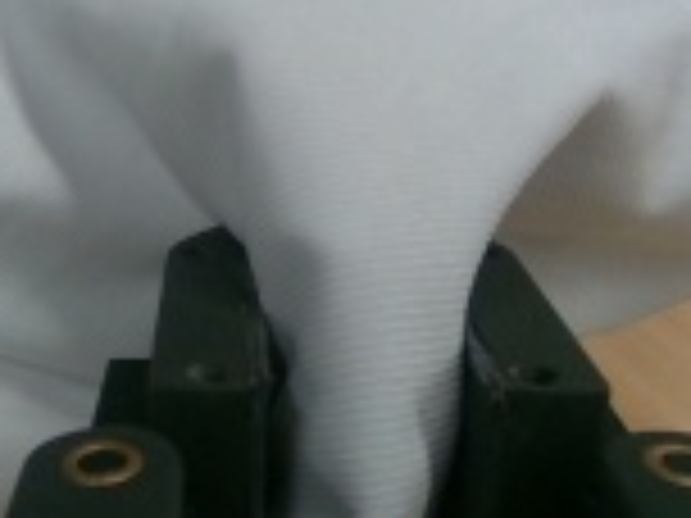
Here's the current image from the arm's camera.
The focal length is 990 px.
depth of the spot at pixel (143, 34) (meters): 0.096
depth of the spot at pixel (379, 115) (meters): 0.089
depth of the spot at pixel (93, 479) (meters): 0.066
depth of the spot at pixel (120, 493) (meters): 0.065
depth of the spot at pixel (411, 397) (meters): 0.082
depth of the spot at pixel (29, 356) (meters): 0.111
